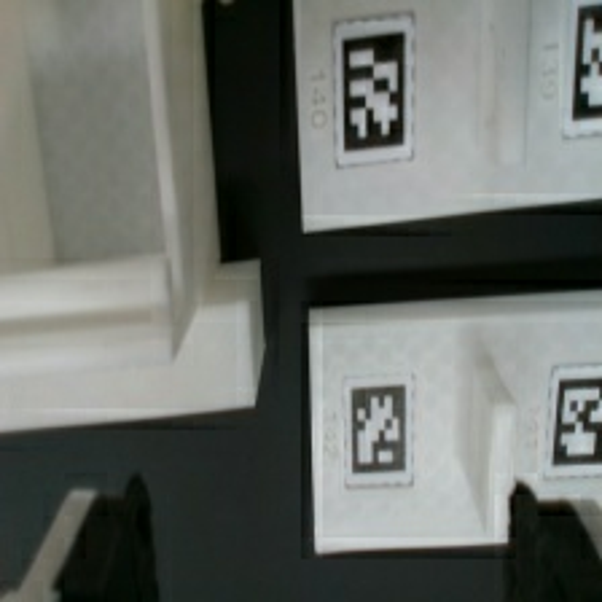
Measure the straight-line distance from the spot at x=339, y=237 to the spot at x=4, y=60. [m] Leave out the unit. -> 0.119
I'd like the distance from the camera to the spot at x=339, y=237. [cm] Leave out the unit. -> 15.9
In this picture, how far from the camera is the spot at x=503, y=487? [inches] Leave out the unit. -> 5.5
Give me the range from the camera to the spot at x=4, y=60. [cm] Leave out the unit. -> 14.0
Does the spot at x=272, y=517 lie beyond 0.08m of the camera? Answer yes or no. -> Yes
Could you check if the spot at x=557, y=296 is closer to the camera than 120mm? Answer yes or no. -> No
